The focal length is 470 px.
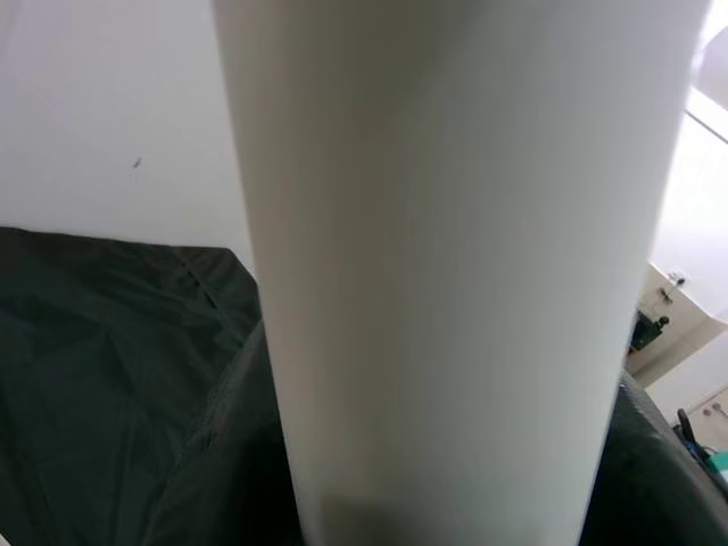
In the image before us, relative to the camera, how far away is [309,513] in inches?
2.54

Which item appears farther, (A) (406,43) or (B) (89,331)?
(B) (89,331)

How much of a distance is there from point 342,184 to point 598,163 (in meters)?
0.03

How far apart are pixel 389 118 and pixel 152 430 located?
46.6cm

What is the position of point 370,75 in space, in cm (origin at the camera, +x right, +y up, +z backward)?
(0.0, 1.8, -4.3)

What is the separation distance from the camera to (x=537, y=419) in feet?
0.18

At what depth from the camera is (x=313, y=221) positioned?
50mm

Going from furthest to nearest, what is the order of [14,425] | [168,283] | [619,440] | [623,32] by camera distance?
[168,283], [14,425], [619,440], [623,32]

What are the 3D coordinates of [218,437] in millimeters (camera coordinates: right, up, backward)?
(-20, -23, -62)

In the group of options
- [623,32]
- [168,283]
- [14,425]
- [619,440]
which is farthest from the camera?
[168,283]

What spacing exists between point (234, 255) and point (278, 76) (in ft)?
2.10

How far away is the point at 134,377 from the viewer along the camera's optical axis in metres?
0.47

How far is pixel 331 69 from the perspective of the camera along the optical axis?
1.73 inches

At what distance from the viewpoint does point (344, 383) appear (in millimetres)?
56

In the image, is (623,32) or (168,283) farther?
(168,283)

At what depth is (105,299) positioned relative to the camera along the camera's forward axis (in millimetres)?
518

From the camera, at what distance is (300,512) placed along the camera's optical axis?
0.07m

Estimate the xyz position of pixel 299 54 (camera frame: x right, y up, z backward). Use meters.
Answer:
(-0.006, 0.021, -0.045)

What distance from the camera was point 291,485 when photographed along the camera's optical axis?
0.213ft

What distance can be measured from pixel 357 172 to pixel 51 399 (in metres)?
0.46

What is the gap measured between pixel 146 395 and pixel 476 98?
496mm
